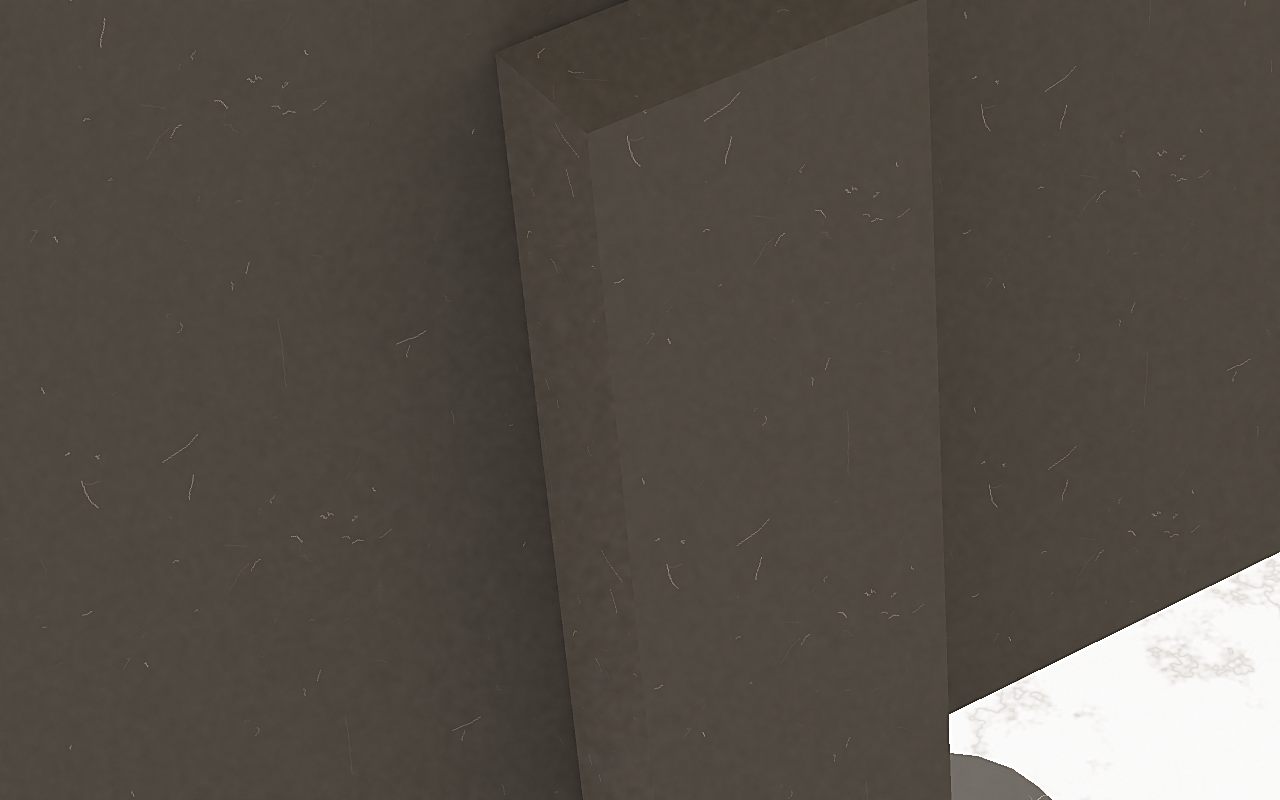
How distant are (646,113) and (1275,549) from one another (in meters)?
0.215

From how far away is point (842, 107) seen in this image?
1.688 feet

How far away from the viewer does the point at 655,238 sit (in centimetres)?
50.8

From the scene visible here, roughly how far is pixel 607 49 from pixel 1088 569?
0.174 metres

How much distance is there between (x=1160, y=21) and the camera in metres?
0.579

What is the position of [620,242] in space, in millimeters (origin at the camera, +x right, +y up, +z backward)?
(-3, 22, -505)

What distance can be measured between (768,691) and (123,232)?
5.33 inches

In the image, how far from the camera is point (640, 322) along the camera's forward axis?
0.515m

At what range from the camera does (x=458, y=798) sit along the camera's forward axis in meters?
0.585

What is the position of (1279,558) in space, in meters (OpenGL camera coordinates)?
(0.145, -0.036, -0.836)

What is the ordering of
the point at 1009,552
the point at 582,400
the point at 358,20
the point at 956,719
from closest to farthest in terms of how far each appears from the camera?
the point at 358,20 < the point at 582,400 < the point at 1009,552 < the point at 956,719

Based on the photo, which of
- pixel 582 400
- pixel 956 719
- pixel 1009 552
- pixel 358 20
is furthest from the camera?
pixel 956 719

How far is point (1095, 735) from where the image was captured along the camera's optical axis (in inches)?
31.32

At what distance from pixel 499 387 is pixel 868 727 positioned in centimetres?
9.0

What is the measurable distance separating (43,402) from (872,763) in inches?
6.33

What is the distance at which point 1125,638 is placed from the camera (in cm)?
81.9

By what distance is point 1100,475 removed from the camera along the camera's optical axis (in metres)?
0.629

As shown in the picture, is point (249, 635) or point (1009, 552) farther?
point (1009, 552)

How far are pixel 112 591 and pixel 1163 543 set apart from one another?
0.681 feet

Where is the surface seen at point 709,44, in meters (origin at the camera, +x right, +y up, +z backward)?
(0.010, 0.049, -0.507)

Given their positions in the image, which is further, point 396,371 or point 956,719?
point 956,719

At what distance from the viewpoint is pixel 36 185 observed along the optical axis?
1.581ft

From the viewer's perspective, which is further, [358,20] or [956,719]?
[956,719]
